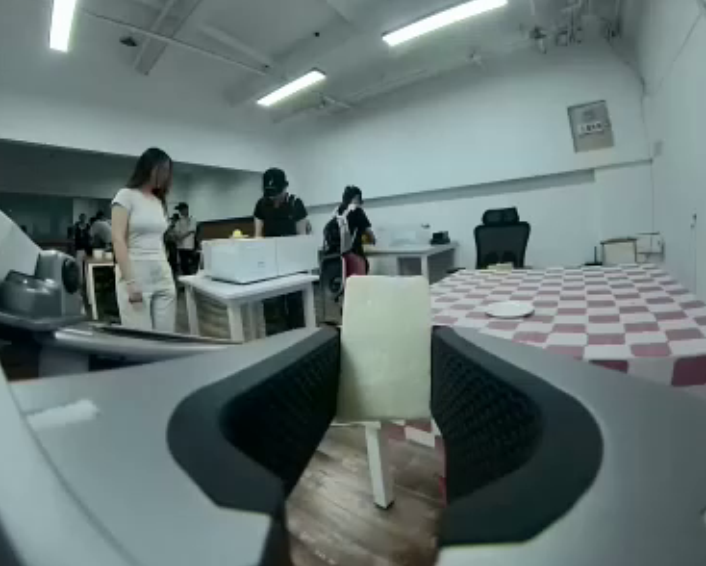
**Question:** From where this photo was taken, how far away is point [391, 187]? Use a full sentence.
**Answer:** The depth of point [391, 187] is 13.4ft.

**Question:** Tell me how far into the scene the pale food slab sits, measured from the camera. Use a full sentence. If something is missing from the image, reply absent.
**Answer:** The camera is separated from the pale food slab by 0.4ft.

